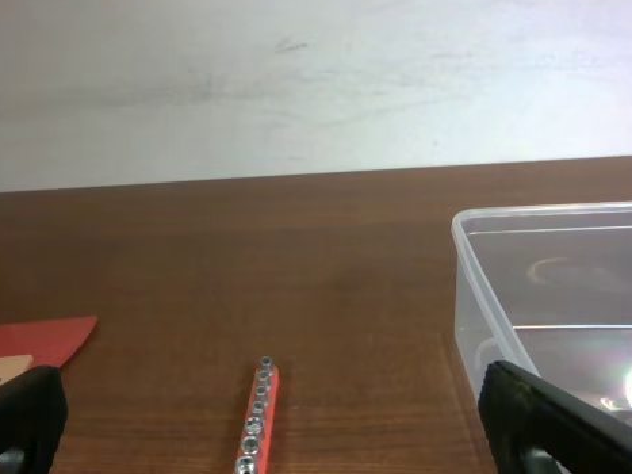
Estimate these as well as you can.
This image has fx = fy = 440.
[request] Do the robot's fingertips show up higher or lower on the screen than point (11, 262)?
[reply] In the 2D image, the robot's fingertips appear lower than point (11, 262).
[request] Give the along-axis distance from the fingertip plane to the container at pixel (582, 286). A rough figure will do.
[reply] Looks like 20 centimeters.
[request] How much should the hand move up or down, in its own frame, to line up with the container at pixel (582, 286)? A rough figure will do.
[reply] Move 10 centimeters down.
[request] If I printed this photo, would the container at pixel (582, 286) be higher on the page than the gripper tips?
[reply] Yes.
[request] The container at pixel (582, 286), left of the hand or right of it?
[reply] Right, judging by the image.
